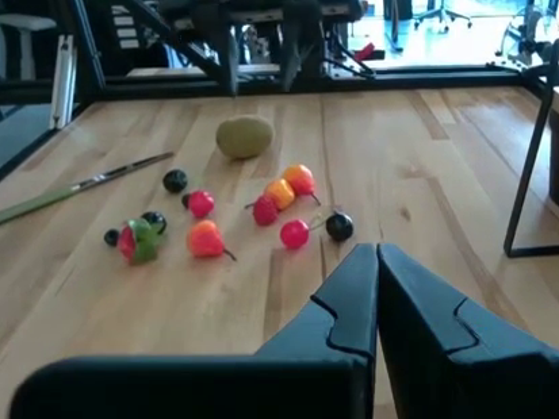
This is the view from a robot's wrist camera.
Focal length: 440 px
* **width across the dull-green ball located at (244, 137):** 6.7 cm
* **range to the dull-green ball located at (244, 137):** 51.9 cm
